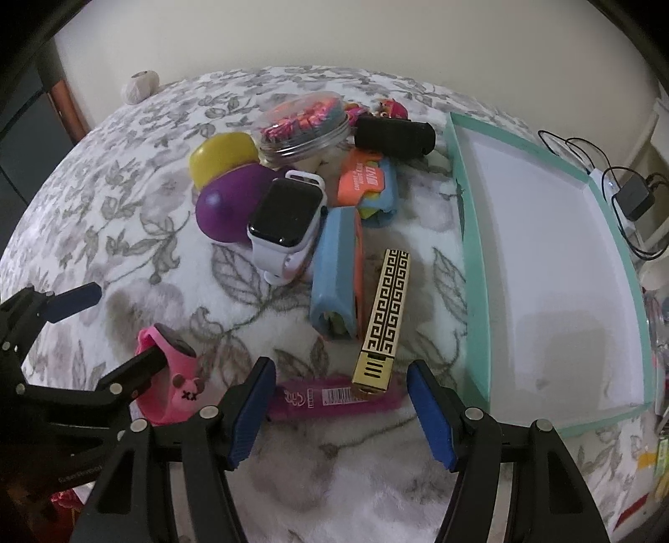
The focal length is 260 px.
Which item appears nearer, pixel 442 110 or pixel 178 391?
pixel 178 391

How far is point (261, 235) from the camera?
0.119 metres

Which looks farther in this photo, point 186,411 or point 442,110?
point 442,110

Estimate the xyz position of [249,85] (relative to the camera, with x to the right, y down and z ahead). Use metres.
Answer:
(-0.152, -0.354, 0.308)

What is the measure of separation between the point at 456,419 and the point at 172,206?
0.246 m

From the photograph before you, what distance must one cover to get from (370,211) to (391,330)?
82 millimetres

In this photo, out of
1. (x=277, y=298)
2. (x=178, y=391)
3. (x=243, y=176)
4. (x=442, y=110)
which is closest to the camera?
(x=178, y=391)

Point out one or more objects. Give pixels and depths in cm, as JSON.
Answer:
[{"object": "yellow cap", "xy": [224, 155], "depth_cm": 12.2}, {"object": "pink watch", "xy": [172, 369], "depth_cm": 9.9}, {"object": "white smartwatch", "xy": [288, 217], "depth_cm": 11.9}, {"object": "magenta tube", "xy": [335, 397], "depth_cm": 11.6}, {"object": "black cylinder", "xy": [393, 136], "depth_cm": 16.1}, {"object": "teal tray", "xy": [472, 259], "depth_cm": 14.4}]

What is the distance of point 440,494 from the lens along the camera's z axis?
10.0 cm

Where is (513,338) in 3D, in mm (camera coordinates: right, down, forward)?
(111, 28, 135)

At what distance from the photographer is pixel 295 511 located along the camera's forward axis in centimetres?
9.7

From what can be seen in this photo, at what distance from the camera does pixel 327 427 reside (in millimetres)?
118

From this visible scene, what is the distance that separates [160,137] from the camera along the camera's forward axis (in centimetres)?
24.6

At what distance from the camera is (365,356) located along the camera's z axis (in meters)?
0.107

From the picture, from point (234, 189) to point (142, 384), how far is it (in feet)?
0.380

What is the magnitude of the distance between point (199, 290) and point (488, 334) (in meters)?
0.170

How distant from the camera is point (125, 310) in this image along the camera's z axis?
142 millimetres

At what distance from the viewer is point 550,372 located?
0.124 m
